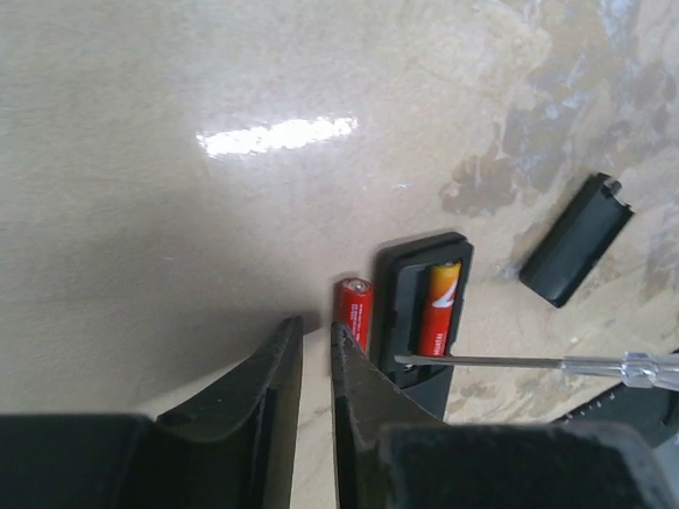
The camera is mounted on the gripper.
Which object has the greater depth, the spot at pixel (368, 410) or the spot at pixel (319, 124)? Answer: The spot at pixel (319, 124).
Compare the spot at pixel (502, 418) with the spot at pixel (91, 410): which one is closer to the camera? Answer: The spot at pixel (91, 410).
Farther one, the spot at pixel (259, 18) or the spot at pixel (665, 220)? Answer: The spot at pixel (665, 220).
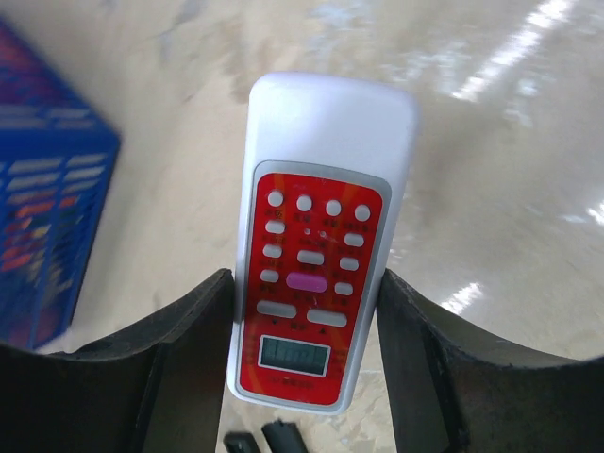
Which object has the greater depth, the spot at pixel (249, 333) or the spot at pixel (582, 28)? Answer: The spot at pixel (582, 28).
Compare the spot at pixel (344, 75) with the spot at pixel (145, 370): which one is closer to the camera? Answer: The spot at pixel (145, 370).
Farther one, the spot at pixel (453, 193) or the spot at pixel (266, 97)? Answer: The spot at pixel (453, 193).
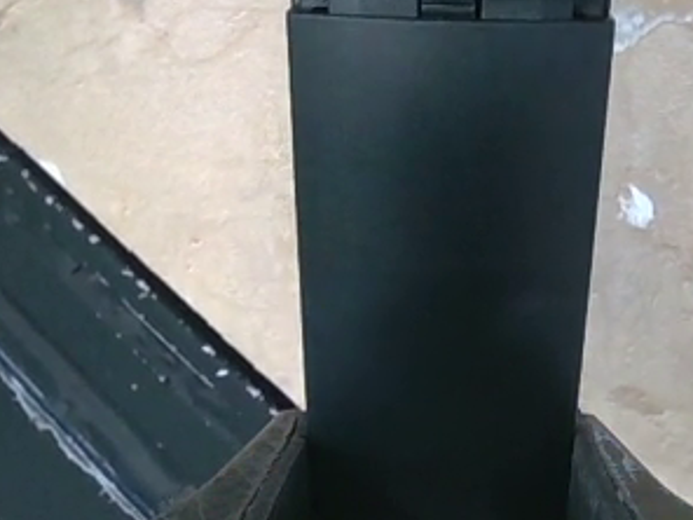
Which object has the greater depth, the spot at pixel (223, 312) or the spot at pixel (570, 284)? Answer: The spot at pixel (223, 312).
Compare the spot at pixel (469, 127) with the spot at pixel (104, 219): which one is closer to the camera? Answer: The spot at pixel (469, 127).
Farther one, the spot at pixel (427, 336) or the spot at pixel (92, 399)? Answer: The spot at pixel (92, 399).
